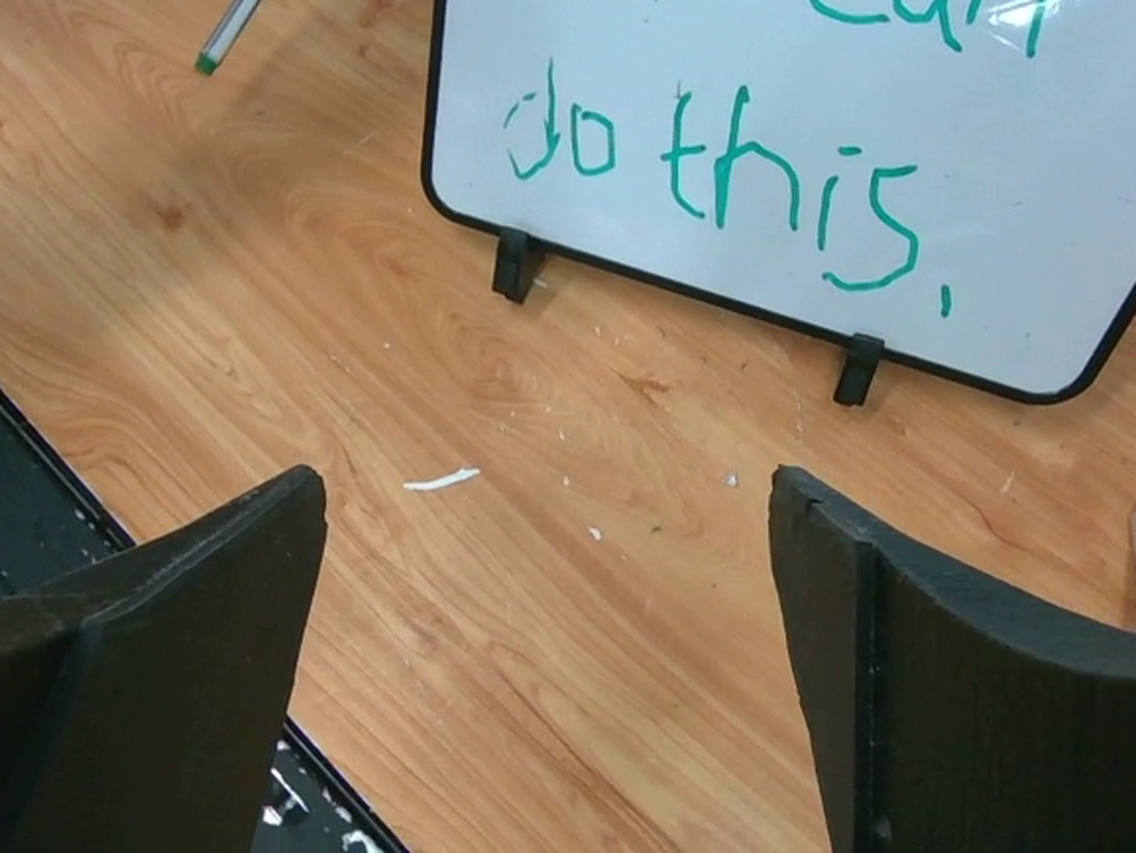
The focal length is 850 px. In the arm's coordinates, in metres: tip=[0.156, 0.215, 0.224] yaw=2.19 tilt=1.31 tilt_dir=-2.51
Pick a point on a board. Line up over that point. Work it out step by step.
Board: at (873, 120)
Where the gripper would land: (592, 650)
Gap right in the image: about 0.109 m
Gap up in the image: about 0.175 m
Image right, in the arm's axes = (cos(yaw), sin(yaw)) = (cos(2.19), sin(2.19)) = (-0.580, 0.814)
Image up, in the arm's axes = (-sin(yaw), cos(yaw)) = (-0.814, -0.580)
Move = gap right * image right + gap up * image up = 0.109 * (-0.580, 0.814) + 0.175 * (-0.814, -0.580) = (-0.206, -0.013) m
Target = tip + move = (0.156, 0.215) + (-0.206, -0.013) = (-0.050, 0.202) m
Distance to move = sqrt((-0.206)^2 + (-0.013)^2) = 0.206 m
Lined up before the move (within 0.02 m)? 0.206 >= 0.02, so no
